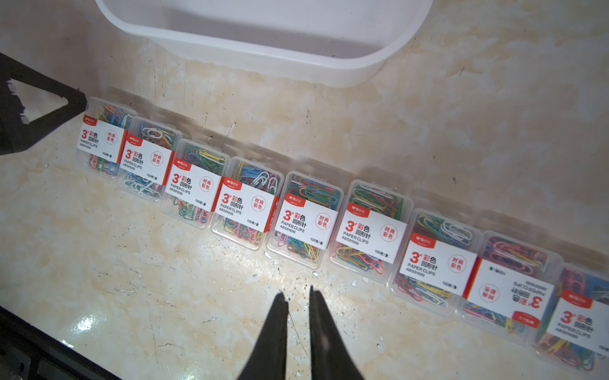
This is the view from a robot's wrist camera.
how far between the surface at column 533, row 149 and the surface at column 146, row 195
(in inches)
14 inches

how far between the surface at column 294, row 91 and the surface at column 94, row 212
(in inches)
10 inches

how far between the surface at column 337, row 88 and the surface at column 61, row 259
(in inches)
14 inches

